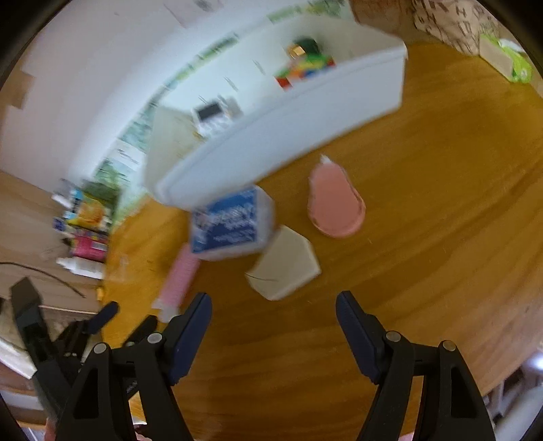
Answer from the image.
lens-to-spot at pixel <322, 348> distance (cm) = 16.3
the spot at pixel <303, 119> distance to camera (cm) = 16.9
the spot at pixel <336, 381> distance to camera (cm) = 14.8
sensor-to-spot at pixel <339, 235> distance (cm) = 17.1
straight-line distance the spot at pixel <336, 381> to the spot at pixel <339, 235> (cm) = 13.1
